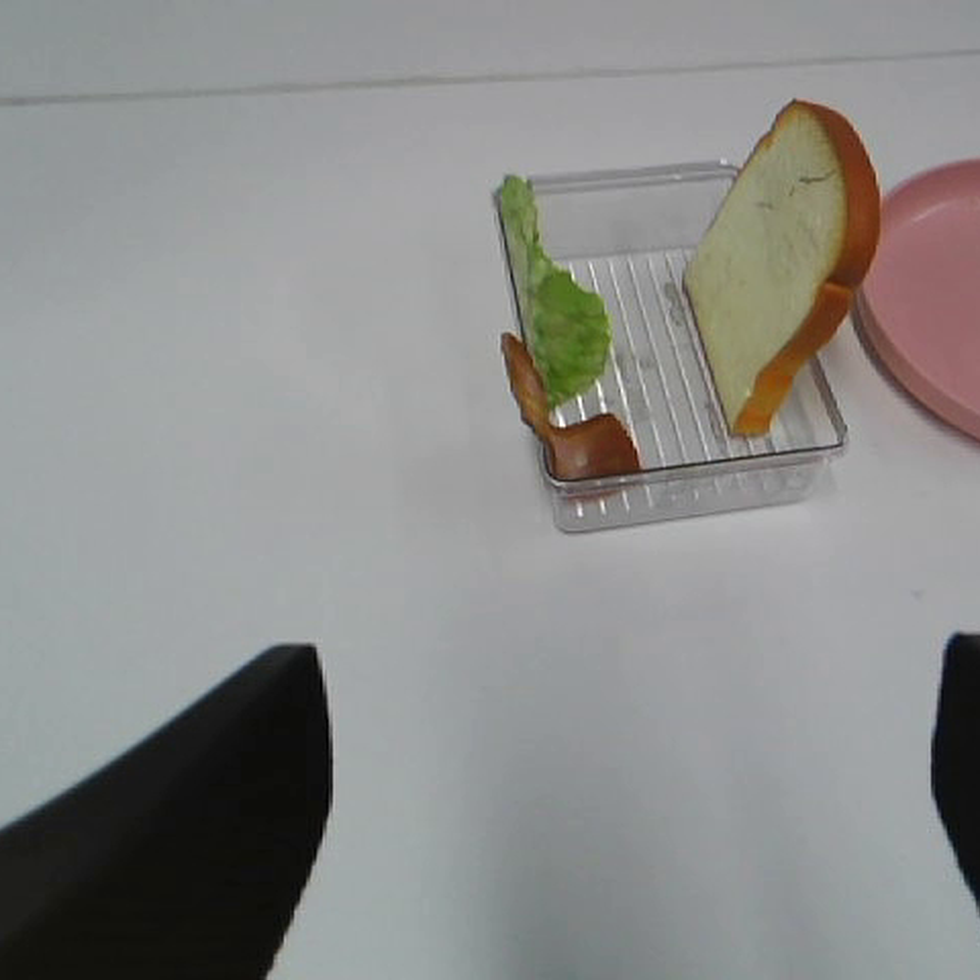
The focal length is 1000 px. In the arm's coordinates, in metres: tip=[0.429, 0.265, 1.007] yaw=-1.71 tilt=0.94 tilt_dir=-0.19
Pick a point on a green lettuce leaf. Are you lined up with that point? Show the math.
Green lettuce leaf: at (566, 321)
Where the gripper would land if it went straight down: (550, 967)
Offset right in the picture ≈ -0.005 m
Offset up in the picture ≈ 0.293 m
Picture right, in the arm's axes = (cos(yaw), sin(yaw)) = (cos(-1.71), sin(-1.71)) = (-0.139, -0.990)
Picture up, in the arm's axes = (-sin(yaw), cos(yaw)) = (0.990, -0.139)
Move = offset right · picture right + offset up · picture up = -0.005 · (-0.139, -0.990) + 0.293 · (0.990, -0.139) = (0.291, -0.036) m
Goal = tip + move = (0.429, 0.265) + (0.291, -0.036) = (0.720, 0.229) m
Length of the move = √(0.291² + (-0.036)²) = 0.293 m
Lined up (within 0.02 m)? 0.293 ≥ 0.02, so no
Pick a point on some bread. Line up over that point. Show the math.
Bread: at (785, 254)
Where the gripper would land if it went straight down: (550, 967)
Offset right in the picture ≈ 0.088 m
Offset up in the picture ≈ 0.271 m
Picture right, in the arm's axes = (cos(yaw), sin(yaw)) = (cos(-1.71), sin(-1.71)) = (-0.139, -0.990)
Picture up, in the arm's axes = (-sin(yaw), cos(yaw)) = (0.990, -0.139)
Move = offset right · picture right + offset up · picture up = 0.088 · (-0.139, -0.990) + 0.271 · (0.990, -0.139) = (0.256, -0.125) m
Goal = tip + move = (0.429, 0.265) + (0.256, -0.125) = (0.685, 0.140) m
Length of the move = √(0.256² + (-0.125)²) = 0.285 m
Lined up before moving (within 0.02 m)? 0.285 ≥ 0.02, so no
